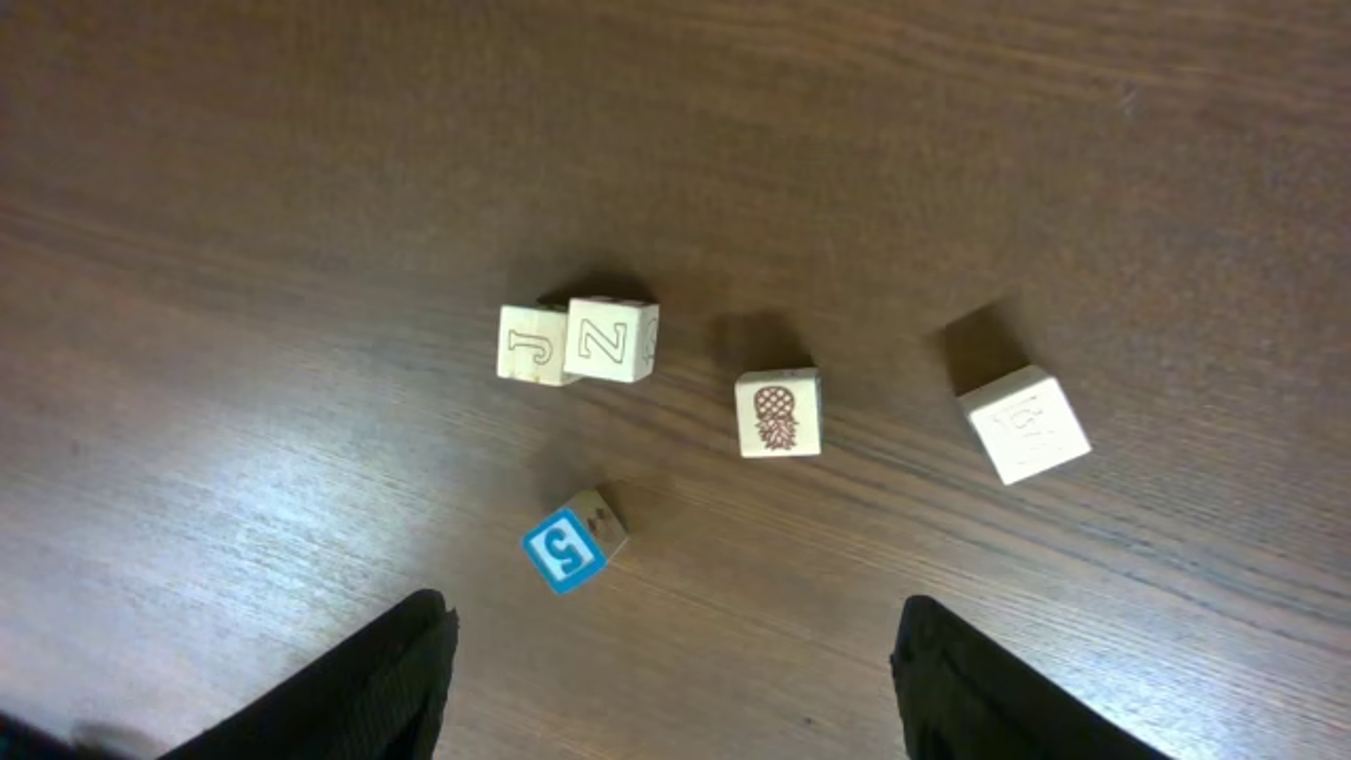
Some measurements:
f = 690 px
If the camera image were flipped horizontally, on which side of the pale block at x=613, y=326 would the cube at x=1020, y=412 appear, left or right? -> left
On the horizontal interval spanning the centers of the pale block at x=613, y=326 and the cube at x=1020, y=412, which end, right or left, is the cube at x=1020, y=412 at? -> right
